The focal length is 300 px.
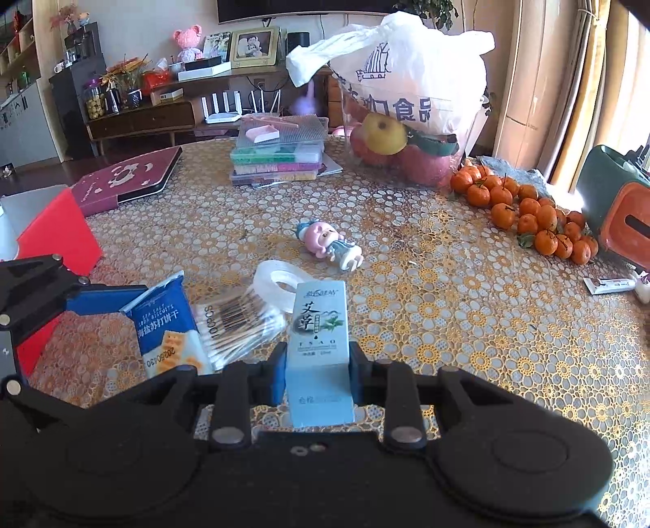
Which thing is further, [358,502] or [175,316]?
[175,316]

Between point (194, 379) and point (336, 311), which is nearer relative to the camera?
point (194, 379)

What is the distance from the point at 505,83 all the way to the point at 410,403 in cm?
176.4

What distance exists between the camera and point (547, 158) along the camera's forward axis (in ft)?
3.292

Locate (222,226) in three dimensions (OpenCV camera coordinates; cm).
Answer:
(-11.8, -6.2, 35.6)

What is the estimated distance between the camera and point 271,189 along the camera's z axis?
0.414m

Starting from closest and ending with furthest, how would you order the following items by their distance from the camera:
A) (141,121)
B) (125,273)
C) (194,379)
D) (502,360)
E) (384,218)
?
(194,379) → (502,360) → (125,273) → (384,218) → (141,121)

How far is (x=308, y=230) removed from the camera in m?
0.301

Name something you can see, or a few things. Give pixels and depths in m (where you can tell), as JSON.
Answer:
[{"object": "cotton swabs", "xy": [240, 325], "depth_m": 0.227}, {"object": "pale blue carton", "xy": [319, 353], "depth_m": 0.126}, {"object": "red box", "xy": [56, 231]}, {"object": "soda biscuits", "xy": [167, 325], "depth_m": 0.156}, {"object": "tape", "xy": [280, 284], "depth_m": 0.254}]

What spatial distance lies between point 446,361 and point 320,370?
0.505ft

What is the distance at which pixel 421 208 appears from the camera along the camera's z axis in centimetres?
38.1

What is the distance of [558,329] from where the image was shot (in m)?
0.240

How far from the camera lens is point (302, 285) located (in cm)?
17.1

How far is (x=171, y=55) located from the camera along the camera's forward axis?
1.512 meters

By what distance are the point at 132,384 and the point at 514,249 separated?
441 mm

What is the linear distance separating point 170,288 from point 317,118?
17.45 inches

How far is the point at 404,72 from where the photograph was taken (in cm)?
28.2

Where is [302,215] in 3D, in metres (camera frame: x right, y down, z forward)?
(-0.020, -0.077, 0.368)
